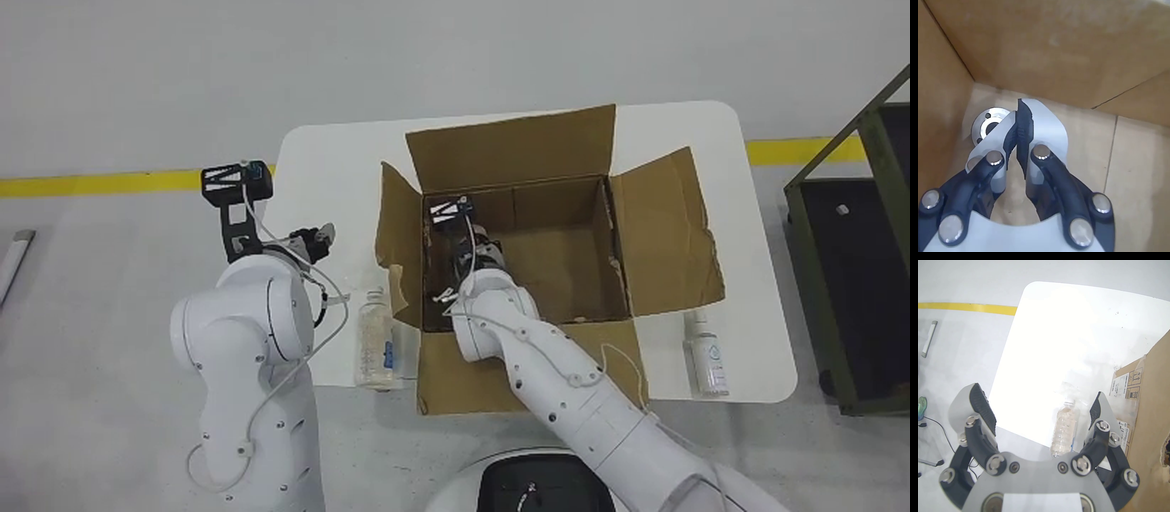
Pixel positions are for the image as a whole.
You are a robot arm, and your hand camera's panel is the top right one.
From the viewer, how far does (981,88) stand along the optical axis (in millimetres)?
201

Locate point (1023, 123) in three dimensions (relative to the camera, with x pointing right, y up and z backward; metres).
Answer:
(-0.014, 0.002, -0.111)

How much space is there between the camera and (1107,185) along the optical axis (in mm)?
211

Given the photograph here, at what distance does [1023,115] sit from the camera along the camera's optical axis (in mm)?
114

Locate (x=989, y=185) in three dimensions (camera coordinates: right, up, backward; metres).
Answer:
(-0.027, -0.029, -0.081)

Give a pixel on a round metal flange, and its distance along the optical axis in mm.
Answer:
(984, 124), 192 mm

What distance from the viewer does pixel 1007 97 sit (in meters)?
0.205

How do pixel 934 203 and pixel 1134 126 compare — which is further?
pixel 1134 126

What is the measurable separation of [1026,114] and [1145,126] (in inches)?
6.97

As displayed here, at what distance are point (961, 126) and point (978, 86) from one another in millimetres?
53

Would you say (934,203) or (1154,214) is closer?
(934,203)

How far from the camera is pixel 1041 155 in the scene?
0.086 m

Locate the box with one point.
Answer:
(1084, 47)

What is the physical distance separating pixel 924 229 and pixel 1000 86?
165mm

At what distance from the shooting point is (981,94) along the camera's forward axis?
20.0 centimetres

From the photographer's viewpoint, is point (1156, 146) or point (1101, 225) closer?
point (1101, 225)

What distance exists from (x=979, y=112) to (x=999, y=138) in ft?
0.365

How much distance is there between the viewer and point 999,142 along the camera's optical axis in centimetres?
9.9

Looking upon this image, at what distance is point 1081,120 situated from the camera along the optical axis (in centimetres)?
21.5
